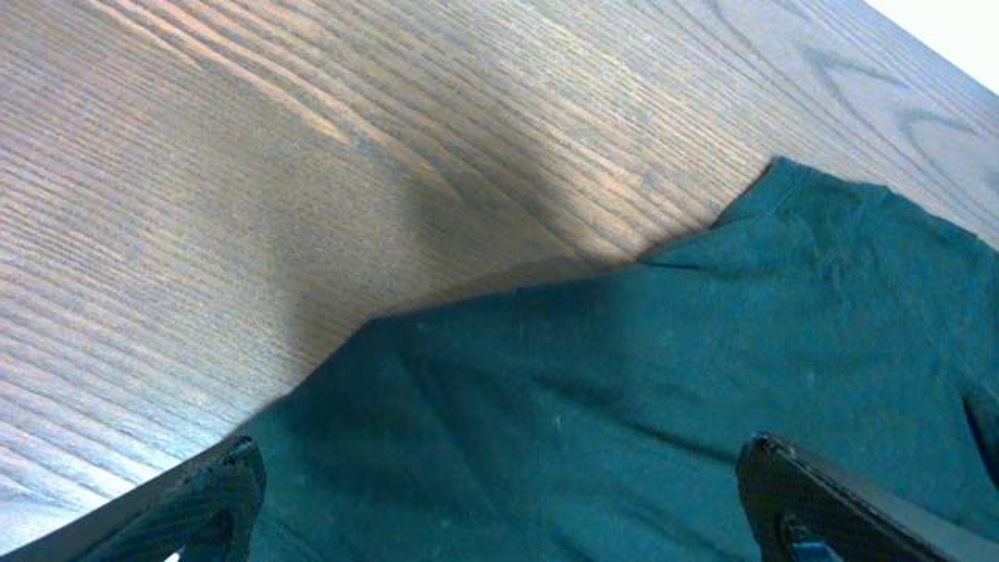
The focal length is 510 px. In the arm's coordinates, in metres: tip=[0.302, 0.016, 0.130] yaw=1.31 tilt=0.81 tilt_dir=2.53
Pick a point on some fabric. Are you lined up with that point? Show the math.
Fabric: pixel (522, 423)
Spot straight below the gripper: (391, 444)
Offset right in the image ≈ 0.061 m
Offset up in the image ≈ 0.009 m
Image right, in the arm's axes = (cos(yaw), sin(yaw)) = (cos(1.31), sin(1.31)) = (0.258, 0.966)
Image up, in the arm's axes = (-sin(yaw), cos(yaw)) = (-0.966, 0.258)
Move = offset right × image right + offset up × image up = 0.061 × (0.258, 0.966) + 0.009 × (-0.966, 0.258) = (0.007, 0.061) m
New position = tip + move = (0.302, 0.016) + (0.007, 0.061) = (0.309, 0.077) m
Distance to move = √(0.007² + 0.061²) = 0.061 m
Lined up (within 0.02 m)? 0.061 ≥ 0.02, so no
